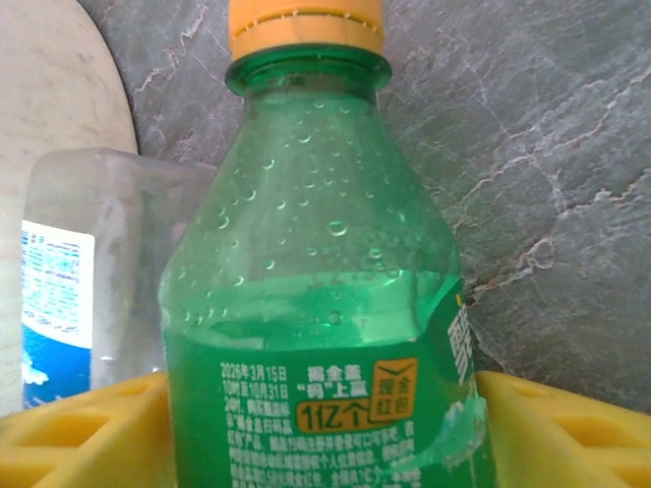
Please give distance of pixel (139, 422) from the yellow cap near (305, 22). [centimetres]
~7.7 cm
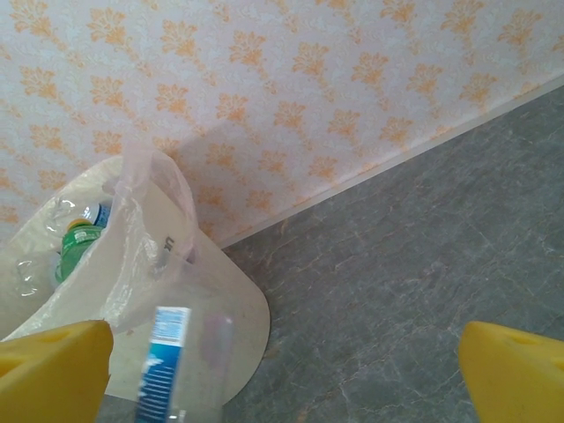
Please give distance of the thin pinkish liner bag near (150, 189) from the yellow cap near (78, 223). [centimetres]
~15.1 cm
